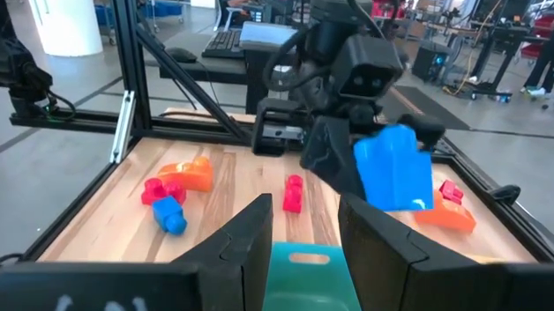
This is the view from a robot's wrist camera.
Can you tell how far the spot at pixel (358,19) is from the camera?
=> I'd estimate 0.27m.
How far is the spot at pixel (56,27) from me, looking through this camera?
=> Roughly 3.51m from the viewpoint.
From where this photo was taken, how far away is the spot at pixel (514,13)?
=> 3.64m or so.
If I'm looking through this camera, how far away is the spot at pixel (522,166)?
=> Maybe 2.49m.
